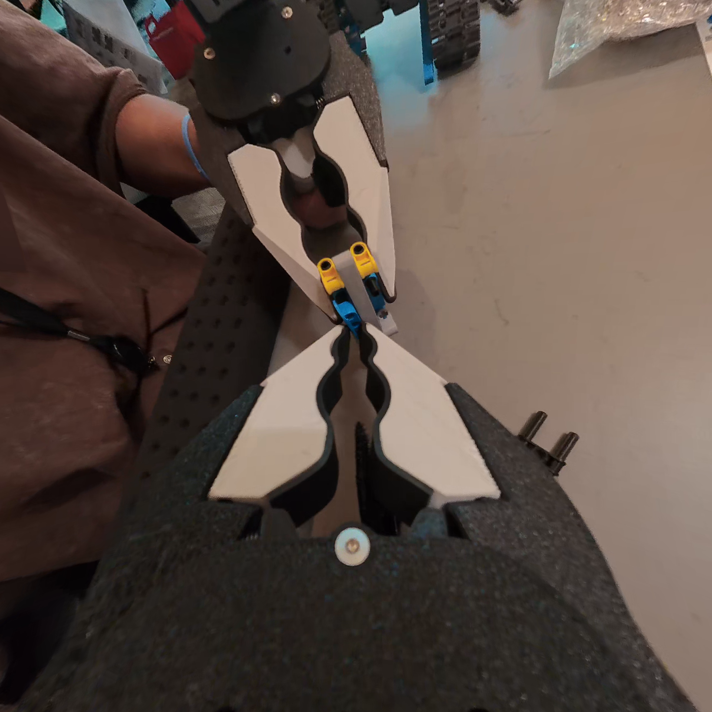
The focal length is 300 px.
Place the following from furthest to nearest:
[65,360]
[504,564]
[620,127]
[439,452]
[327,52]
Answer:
1. [65,360]
2. [620,127]
3. [327,52]
4. [439,452]
5. [504,564]

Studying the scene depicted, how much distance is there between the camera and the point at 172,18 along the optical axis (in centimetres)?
214.2

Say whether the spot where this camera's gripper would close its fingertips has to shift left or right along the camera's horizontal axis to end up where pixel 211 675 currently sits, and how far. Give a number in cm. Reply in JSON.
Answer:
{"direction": "left", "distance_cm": 1.8}

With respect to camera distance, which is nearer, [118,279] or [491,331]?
[491,331]

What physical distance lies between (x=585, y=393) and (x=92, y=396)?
352mm

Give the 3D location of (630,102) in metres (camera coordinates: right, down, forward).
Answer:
(0.183, -0.169, 0.199)

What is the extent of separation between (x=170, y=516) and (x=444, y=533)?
54mm

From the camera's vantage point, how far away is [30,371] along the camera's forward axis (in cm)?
22.5

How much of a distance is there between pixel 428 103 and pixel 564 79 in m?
0.105

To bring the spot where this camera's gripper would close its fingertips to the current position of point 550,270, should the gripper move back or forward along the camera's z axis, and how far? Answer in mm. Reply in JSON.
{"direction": "forward", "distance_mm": 32}

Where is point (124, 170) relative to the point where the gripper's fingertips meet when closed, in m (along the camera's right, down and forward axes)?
(-0.254, -0.189, 0.176)

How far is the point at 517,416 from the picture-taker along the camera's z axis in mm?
166

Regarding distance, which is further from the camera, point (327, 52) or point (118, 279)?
point (118, 279)

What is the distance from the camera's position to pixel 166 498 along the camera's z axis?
0.063 meters

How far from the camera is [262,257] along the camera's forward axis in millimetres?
259

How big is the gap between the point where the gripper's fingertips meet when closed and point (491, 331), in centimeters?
9.2

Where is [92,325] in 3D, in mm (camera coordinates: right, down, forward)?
(-240, -27, 271)

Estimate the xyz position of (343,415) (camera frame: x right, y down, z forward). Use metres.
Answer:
(-0.009, 0.041, 0.206)

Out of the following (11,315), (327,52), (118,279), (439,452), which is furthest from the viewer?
(118,279)

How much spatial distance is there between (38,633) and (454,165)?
506 mm

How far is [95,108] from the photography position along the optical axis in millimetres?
285

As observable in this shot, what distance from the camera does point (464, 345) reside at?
19.0 centimetres

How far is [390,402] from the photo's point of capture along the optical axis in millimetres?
87

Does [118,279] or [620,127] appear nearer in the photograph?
[620,127]

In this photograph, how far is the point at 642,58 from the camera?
20.6cm

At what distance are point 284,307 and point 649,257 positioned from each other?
24.4 cm

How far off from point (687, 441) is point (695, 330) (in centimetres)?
5.5
